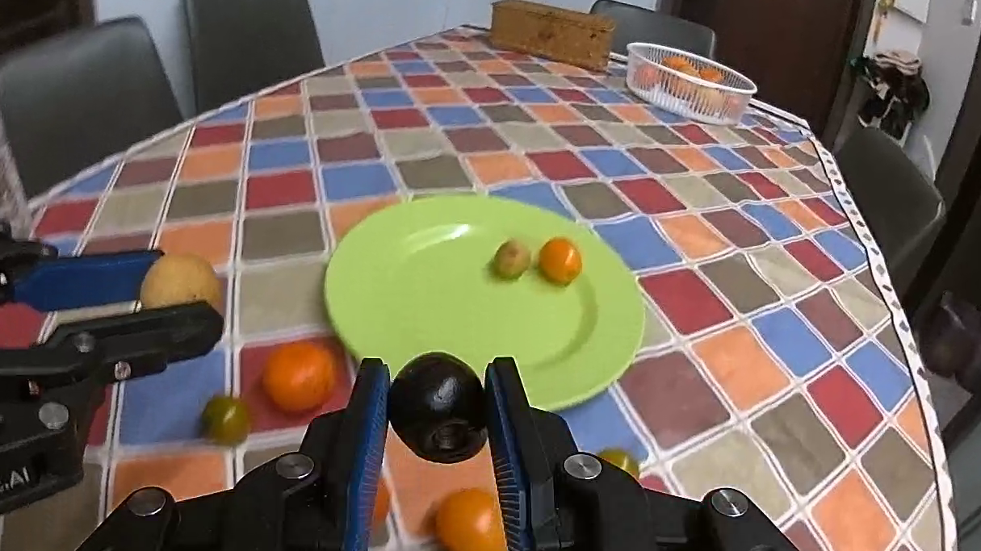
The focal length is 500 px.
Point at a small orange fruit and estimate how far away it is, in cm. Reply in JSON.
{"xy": [560, 259], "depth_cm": 35.2}
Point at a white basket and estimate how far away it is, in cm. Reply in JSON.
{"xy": [689, 83], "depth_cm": 74.0}
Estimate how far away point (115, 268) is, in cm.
13.8
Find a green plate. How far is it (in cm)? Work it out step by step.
Position in the image: (429, 302)
Edge pixels: (330, 257), (644, 331)
Span in the image = √((644 - 330)² + (331 - 257)²) = 323 px
Physical span ≈ 21.9 cm
Distance from the camera = focal length · physical span / span in the image = 500 · 21.9 / 323 = 33.9 cm
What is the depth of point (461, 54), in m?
0.916
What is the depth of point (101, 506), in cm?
18.7
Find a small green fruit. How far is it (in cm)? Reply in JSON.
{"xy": [225, 418], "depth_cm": 22.6}
